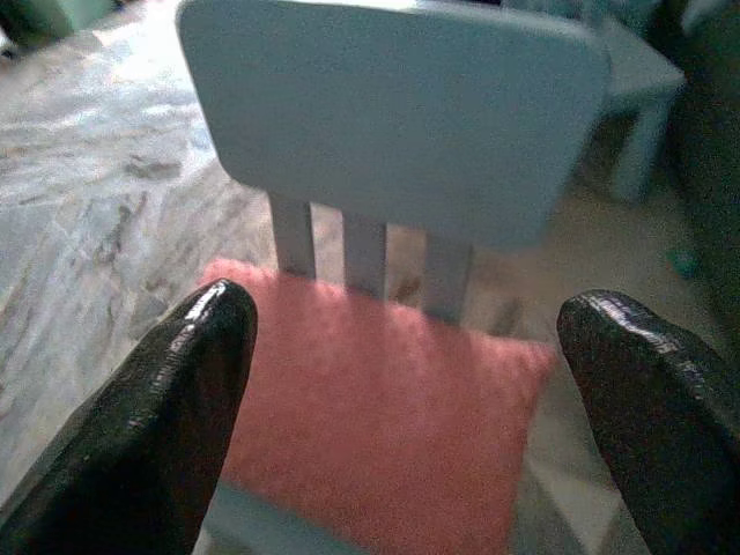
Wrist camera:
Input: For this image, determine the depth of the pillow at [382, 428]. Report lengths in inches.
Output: 16.3 in
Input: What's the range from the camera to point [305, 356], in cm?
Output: 46.4 cm
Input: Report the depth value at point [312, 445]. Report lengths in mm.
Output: 416 mm
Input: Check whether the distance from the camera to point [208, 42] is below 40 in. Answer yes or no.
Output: yes
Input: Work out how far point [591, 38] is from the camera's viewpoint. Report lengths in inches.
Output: 12.0 in
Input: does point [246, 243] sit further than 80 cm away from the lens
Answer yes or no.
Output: yes
